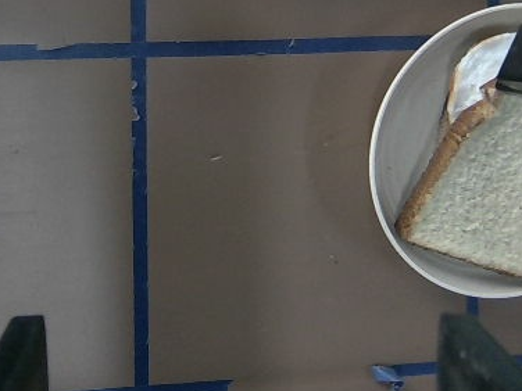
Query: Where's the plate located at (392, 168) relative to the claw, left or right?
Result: right
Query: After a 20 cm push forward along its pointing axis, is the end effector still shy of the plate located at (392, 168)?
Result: yes
